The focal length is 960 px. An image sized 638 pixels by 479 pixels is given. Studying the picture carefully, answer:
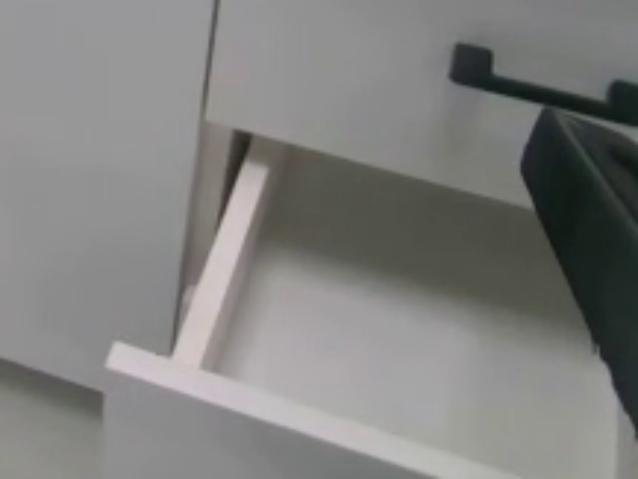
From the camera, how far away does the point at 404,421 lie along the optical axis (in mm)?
721

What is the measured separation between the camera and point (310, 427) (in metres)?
0.515

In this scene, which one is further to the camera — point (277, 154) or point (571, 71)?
point (277, 154)

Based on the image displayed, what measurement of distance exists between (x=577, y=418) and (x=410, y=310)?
0.137 metres

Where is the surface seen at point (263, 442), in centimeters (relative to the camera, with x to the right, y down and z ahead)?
(-3.3, 10.8, 53.0)

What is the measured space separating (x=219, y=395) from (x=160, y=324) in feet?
1.049

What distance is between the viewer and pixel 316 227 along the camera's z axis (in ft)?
2.628

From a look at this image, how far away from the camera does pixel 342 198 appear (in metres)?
0.821

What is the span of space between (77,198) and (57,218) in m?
0.034

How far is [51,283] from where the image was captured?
807 mm

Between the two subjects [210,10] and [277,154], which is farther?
[277,154]

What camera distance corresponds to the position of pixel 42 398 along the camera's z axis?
100.9 cm

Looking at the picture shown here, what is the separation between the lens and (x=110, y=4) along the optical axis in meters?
0.556

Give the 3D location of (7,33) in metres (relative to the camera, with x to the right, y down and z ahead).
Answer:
(-0.199, -0.131, 0.589)

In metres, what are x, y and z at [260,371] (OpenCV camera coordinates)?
(-0.047, 0.095, 0.714)

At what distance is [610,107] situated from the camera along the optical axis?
1.756 feet

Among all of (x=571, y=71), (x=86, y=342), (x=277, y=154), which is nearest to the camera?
(x=571, y=71)

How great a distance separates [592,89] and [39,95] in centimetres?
33.8

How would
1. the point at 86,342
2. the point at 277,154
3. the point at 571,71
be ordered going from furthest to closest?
the point at 86,342 > the point at 277,154 > the point at 571,71

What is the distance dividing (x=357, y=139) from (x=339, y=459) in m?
0.195

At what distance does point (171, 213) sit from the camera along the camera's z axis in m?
0.703

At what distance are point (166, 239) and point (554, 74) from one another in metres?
0.311
